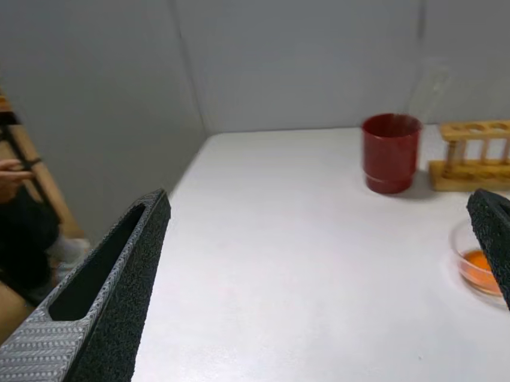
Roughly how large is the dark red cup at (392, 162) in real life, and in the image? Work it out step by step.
Real span ≈ 11.3 cm
Endpoints: (392, 114), (392, 193)
Apparent span = 193 - 114 = 79 px
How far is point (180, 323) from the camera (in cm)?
40.0
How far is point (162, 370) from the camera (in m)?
0.357
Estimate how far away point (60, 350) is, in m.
0.069
